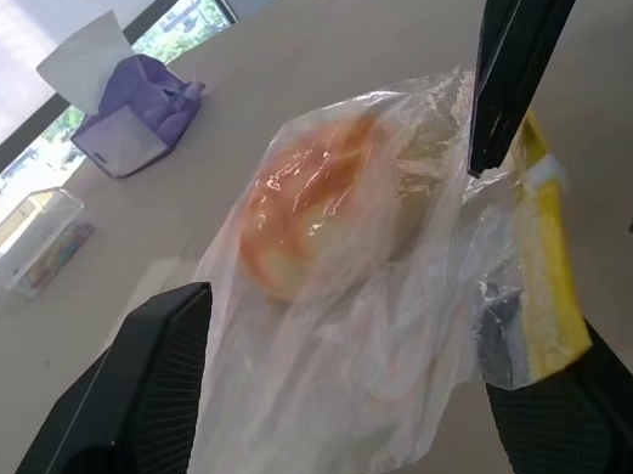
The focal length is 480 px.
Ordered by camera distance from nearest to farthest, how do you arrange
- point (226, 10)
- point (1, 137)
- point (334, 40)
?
point (334, 40) < point (1, 137) < point (226, 10)

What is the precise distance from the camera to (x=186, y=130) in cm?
49.5

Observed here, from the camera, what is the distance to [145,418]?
62mm

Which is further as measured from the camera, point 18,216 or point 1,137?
point 1,137

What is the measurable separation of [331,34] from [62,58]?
25.1 centimetres

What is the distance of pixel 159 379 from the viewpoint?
6.8cm

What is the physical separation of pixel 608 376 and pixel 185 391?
0.06 m

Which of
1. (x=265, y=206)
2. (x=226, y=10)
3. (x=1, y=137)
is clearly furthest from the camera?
(x=226, y=10)

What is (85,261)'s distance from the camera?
1.318 ft

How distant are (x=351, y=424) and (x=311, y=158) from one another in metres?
0.12

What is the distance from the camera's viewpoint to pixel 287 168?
0.756ft

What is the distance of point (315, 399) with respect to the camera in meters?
0.16

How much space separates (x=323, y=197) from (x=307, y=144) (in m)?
0.04

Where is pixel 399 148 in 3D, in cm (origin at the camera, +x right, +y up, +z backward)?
(3.3, 3.5, -19.7)

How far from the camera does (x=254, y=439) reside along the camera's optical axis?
166 mm

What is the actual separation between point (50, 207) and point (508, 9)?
478mm

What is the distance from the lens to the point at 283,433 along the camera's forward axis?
16.0cm

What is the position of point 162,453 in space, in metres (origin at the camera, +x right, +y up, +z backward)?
(-0.022, -0.031, -0.067)

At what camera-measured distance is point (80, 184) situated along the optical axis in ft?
1.94

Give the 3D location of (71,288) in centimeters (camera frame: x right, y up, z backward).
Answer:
(-19.9, -4.2, -37.9)

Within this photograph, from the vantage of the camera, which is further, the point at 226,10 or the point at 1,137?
the point at 226,10

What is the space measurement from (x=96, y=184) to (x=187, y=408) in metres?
0.53
